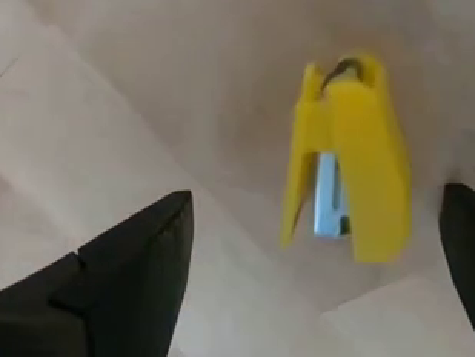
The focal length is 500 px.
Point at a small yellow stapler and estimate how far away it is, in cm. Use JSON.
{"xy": [348, 143], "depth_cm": 8.8}
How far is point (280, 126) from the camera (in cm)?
10.1
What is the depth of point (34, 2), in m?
0.101
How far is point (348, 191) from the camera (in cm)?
9.2
